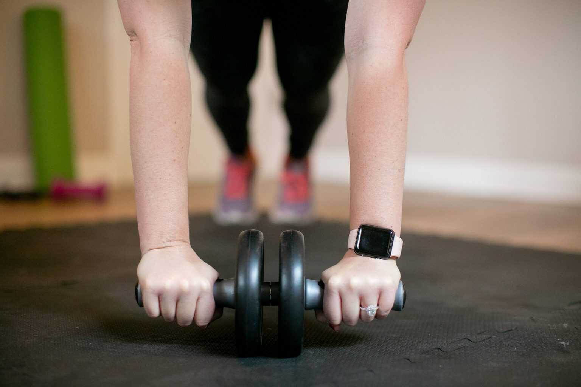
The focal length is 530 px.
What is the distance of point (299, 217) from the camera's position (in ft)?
5.79

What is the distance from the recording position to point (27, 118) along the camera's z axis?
2309 mm

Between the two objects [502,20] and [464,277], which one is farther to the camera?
[502,20]

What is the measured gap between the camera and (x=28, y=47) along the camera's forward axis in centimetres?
222

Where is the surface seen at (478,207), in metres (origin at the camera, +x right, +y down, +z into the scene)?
(0.80, 0.06, 2.24)

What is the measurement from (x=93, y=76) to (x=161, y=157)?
203 cm

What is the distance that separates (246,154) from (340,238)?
0.49 metres

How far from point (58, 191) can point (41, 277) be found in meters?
1.16

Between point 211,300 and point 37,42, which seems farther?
point 37,42

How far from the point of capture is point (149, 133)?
700mm

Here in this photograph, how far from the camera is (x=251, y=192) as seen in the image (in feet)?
5.93

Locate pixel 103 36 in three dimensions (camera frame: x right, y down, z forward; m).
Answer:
(-0.89, -0.74, 2.50)

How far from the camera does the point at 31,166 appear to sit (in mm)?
2307

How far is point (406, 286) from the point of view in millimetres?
1029

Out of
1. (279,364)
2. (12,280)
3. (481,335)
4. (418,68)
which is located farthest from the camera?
(418,68)

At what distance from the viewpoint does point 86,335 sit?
0.71 metres

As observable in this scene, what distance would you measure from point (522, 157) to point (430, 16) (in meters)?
0.88

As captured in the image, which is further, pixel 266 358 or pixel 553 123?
pixel 553 123

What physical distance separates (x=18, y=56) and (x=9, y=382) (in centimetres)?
208

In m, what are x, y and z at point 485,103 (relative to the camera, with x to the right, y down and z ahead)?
(1.00, -0.46, 2.70)

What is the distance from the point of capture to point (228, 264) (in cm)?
115

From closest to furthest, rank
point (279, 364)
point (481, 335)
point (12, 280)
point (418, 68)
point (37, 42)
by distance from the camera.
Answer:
point (279, 364) → point (481, 335) → point (12, 280) → point (37, 42) → point (418, 68)

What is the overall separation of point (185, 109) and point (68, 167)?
1.81 metres
